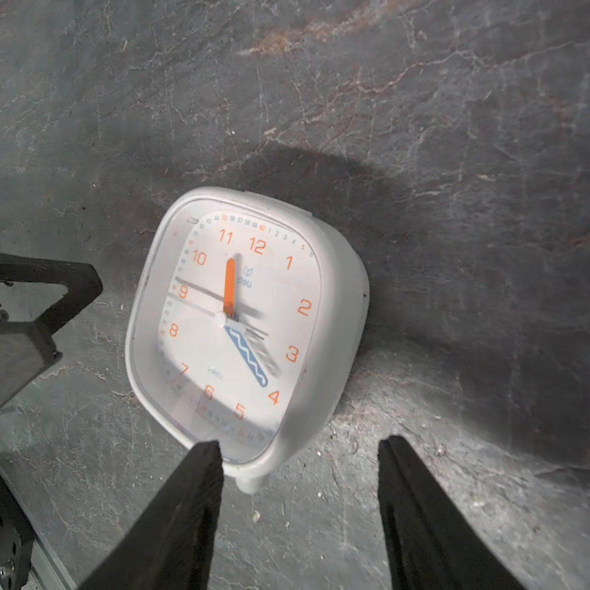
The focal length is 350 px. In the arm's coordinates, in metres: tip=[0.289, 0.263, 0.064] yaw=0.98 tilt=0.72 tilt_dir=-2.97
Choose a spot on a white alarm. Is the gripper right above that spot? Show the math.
White alarm: at (249, 311)
Spot straight below the gripper: (370, 408)
Gap right in the picture ≈ -0.035 m
Gap up in the picture ≈ 0.037 m
Picture right, in the arm's axes = (cos(yaw), sin(yaw)) = (cos(0.98), sin(0.98)) = (0.557, 0.830)
Picture up, in the arm's axes = (-sin(yaw), cos(yaw)) = (-0.830, 0.557)
Move = gap right * picture right + gap up * picture up = -0.035 * (0.557, 0.830) + 0.037 * (-0.830, 0.557) = (-0.050, -0.008) m
Goal = tip + move = (0.289, 0.263) + (-0.050, -0.008) = (0.239, 0.255) m
Distance to move = sqrt((-0.050)^2 + (-0.008)^2) = 0.051 m
Lined up (within 0.02 m)? 0.051 >= 0.02, so no
